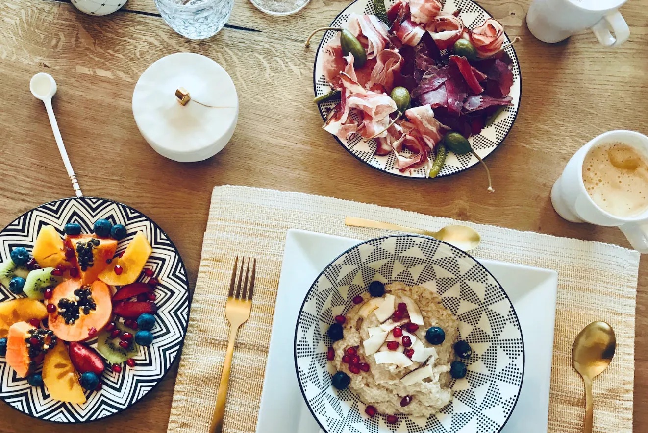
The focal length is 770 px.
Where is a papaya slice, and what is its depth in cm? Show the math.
Pixel: (80, 309)
Endpoints: (53, 330), (108, 286)
Apparent span = √((108 - 53)² + (330 - 286)²) = 70 px
True span ≈ 6.7 cm
Depth = focal length · true span / apparent span = 770 · 6.7 / 70 = 73.7 cm
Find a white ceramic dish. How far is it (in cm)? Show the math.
Pixel: (326, 251)
Endpoints: (274, 333), (551, 336)
Apparent span = √((551 - 274)² + (336 - 333)²) = 277 px
True span ≈ 25.5 cm
Depth = focal length · true span / apparent span = 770 · 25.5 / 277 = 70.9 cm
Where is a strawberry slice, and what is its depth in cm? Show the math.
Pixel: (133, 308)
Endpoints: (112, 309), (157, 308)
Apparent span = √((157 - 112)² + (309 - 308)²) = 45 px
True span ≈ 4.2 cm
Depth = focal length · true span / apparent span = 770 · 4.2 / 45 = 71.9 cm
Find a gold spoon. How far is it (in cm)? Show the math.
Pixel: (444, 234)
Endpoints: (344, 220), (480, 239)
Apparent span = √((480 - 344)² + (239 - 220)²) = 137 px
True span ≈ 13.6 cm
Depth = focal length · true span / apparent span = 770 · 13.6 / 137 = 76.4 cm
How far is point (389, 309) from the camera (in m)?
0.695
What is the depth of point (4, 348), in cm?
71.4
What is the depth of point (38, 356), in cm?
71.6
